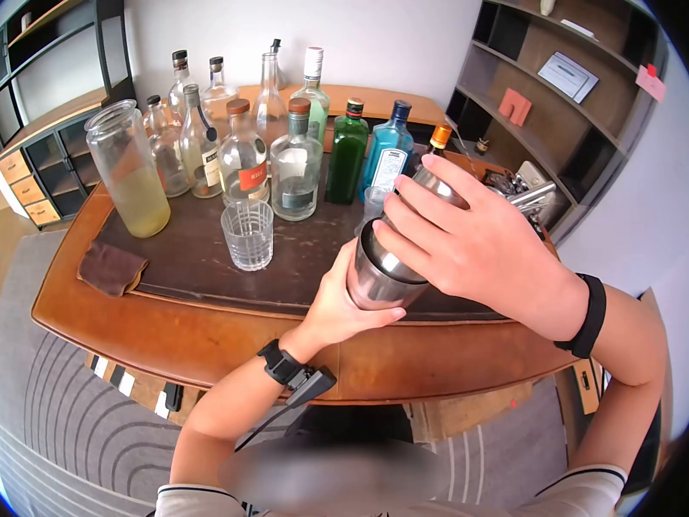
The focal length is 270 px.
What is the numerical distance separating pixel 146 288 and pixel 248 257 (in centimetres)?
20.1

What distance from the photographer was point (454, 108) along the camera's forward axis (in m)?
1.439

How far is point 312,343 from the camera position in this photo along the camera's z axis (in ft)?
0.964

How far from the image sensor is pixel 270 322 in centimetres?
37.6

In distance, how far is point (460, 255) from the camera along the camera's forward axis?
170 millimetres

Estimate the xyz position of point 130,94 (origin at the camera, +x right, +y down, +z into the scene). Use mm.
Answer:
(-1220, -946, 920)

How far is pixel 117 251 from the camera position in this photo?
0.395 meters

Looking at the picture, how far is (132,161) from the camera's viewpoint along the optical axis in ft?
1.053

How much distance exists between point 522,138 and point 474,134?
55.8 cm

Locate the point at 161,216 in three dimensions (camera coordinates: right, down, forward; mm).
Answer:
(-350, -78, 414)

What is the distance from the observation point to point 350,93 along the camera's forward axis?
1292 millimetres

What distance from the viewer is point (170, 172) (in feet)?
1.507

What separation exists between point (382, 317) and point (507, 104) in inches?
60.79

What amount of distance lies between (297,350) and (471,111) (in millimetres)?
1770

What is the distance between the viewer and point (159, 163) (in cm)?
41.6

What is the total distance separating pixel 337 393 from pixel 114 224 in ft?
1.956

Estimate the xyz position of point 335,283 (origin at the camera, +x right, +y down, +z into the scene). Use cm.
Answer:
(-1.0, 2.9, 29.9)
